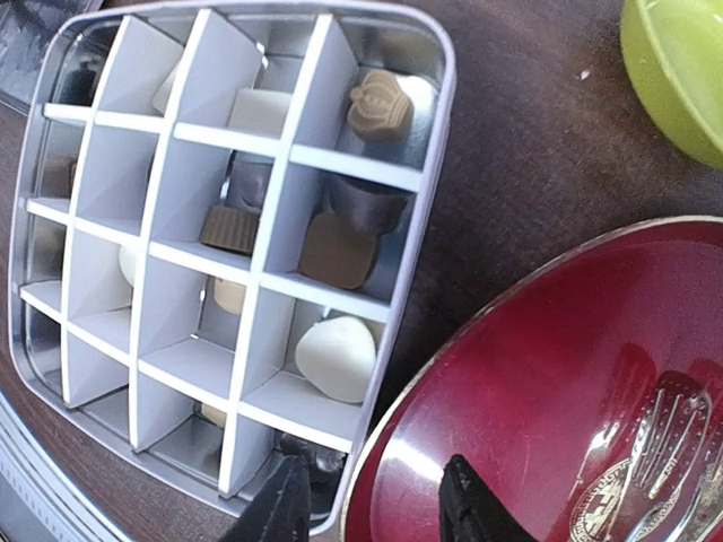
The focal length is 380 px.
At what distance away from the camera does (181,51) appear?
0.480 feet

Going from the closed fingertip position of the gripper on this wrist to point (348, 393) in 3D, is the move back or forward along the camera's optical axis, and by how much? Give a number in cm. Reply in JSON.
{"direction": "forward", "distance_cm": 5.0}

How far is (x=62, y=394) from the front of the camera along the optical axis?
141 mm

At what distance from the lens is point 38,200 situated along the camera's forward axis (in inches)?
5.24

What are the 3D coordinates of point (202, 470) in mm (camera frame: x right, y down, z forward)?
(-70, 85, 136)

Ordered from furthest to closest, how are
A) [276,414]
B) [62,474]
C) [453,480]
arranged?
[62,474]
[276,414]
[453,480]

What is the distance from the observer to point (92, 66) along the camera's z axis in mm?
140

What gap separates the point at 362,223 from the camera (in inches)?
5.20

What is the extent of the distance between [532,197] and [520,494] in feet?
0.457

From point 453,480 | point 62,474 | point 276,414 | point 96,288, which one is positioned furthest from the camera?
point 62,474

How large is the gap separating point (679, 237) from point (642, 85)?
65mm

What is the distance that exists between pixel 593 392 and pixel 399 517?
11.1cm

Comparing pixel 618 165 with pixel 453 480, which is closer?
pixel 453 480

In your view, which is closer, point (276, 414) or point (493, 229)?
point (276, 414)

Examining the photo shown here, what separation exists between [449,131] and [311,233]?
7.0 centimetres

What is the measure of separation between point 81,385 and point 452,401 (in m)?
0.173

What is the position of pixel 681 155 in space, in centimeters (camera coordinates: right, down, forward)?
(14.6, -5.3, 13.1)

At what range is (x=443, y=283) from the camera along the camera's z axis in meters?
0.155

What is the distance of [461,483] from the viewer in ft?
0.245

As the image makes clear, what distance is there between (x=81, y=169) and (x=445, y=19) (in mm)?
167

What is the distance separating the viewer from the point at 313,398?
143mm

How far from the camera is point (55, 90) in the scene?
0.127 meters

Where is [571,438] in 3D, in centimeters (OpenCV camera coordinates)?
(9.4, 7.9, 14.8)

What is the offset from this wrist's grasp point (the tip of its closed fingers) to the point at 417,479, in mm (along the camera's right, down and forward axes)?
(22, 44, 68)

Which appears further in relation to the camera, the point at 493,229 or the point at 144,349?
the point at 493,229

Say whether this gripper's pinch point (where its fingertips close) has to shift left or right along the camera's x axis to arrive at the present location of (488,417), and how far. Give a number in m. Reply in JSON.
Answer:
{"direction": "right", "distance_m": 0.051}

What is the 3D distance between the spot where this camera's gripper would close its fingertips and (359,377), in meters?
0.049
